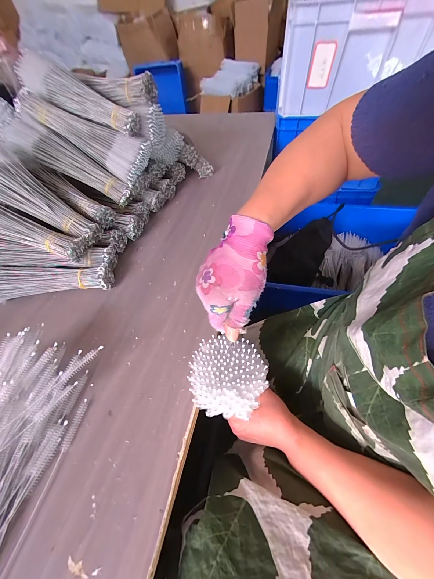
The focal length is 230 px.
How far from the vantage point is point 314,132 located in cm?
25.8

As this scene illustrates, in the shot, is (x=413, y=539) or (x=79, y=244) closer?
(x=413, y=539)

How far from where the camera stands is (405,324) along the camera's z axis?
0.160 meters

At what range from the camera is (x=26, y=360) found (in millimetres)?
287

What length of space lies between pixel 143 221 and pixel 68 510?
18.52 inches

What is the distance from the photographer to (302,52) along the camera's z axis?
62.3 centimetres

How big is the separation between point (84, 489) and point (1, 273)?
373 mm

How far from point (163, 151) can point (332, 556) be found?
70.7 centimetres

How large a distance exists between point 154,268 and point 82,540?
0.360m

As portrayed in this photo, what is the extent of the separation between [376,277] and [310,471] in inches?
9.31

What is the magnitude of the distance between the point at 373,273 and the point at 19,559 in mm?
452

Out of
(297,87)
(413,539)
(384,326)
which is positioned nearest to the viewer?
(384,326)

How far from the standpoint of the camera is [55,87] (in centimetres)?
45.7

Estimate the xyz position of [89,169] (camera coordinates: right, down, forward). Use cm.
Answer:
(-26.0, -24.5, 47.9)

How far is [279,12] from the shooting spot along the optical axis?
176.1 cm

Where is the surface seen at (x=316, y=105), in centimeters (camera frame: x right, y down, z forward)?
(31.0, -57.3, 73.1)

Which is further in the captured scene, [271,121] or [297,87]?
[271,121]

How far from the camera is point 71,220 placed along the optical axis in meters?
0.414

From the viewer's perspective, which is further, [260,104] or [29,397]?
[260,104]

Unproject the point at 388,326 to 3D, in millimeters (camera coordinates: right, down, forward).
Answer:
(128, 28, 175)

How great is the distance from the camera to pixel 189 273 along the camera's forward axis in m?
0.435

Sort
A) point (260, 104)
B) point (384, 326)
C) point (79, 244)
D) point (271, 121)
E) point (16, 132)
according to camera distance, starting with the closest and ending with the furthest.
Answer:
point (384, 326)
point (79, 244)
point (16, 132)
point (271, 121)
point (260, 104)

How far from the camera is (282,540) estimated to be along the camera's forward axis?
0.745 ft
